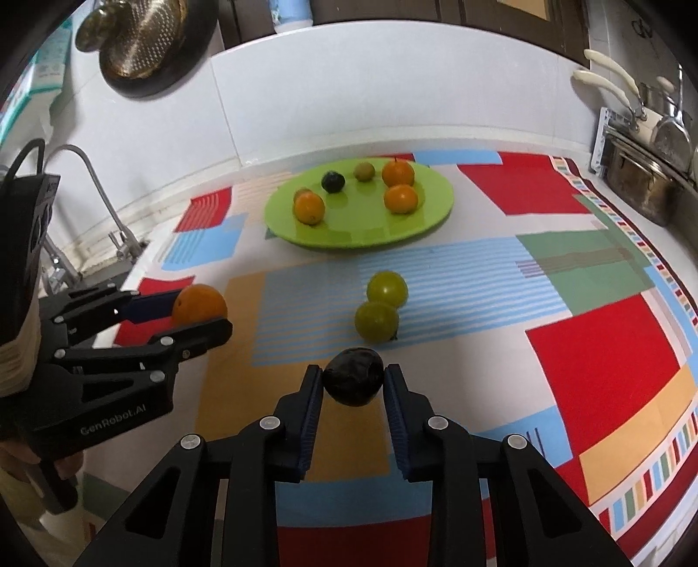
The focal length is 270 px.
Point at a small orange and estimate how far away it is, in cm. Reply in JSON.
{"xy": [200, 302], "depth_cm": 14.0}
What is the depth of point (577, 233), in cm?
23.0
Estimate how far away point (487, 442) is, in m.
0.067
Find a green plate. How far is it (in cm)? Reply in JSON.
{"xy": [357, 219], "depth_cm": 27.6}
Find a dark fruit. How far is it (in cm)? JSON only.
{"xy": [352, 377], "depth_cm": 10.6}
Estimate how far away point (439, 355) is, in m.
0.166
